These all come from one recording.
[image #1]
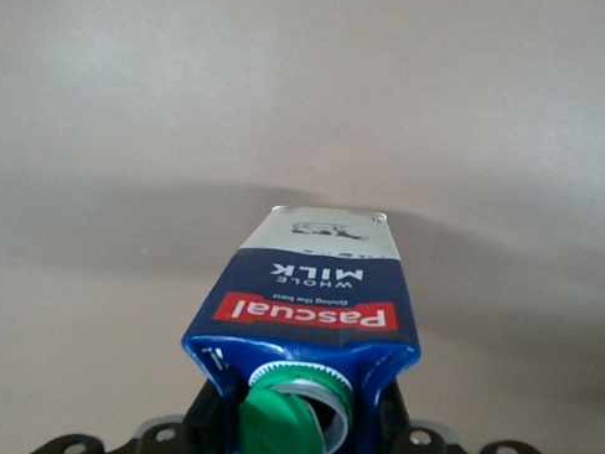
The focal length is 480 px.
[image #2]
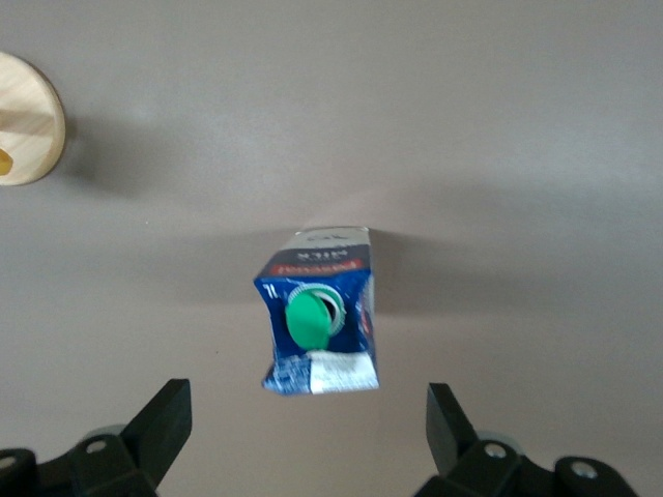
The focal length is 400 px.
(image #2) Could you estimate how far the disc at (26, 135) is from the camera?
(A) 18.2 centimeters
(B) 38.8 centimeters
B
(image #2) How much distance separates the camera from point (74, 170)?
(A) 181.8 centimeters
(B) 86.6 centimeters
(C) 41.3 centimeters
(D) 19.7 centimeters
C
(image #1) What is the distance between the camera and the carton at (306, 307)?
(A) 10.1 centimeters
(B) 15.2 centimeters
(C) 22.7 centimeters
B
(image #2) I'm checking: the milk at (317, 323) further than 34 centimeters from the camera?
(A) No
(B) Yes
A
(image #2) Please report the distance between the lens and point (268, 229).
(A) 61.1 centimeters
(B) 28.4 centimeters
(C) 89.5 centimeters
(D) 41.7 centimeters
D
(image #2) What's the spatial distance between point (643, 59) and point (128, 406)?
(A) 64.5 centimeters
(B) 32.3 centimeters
A
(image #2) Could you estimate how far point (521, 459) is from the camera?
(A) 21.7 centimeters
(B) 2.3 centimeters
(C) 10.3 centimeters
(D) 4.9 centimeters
C
